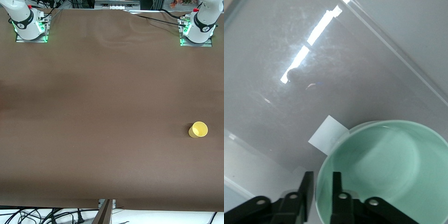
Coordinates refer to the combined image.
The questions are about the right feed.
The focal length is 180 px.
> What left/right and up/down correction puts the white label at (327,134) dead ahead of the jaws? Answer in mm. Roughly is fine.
Right 3 mm, up 40 mm.
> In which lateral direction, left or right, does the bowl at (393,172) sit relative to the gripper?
Right.
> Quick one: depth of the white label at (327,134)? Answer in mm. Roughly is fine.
183 mm.
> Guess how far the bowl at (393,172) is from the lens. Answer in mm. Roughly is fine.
196 mm.
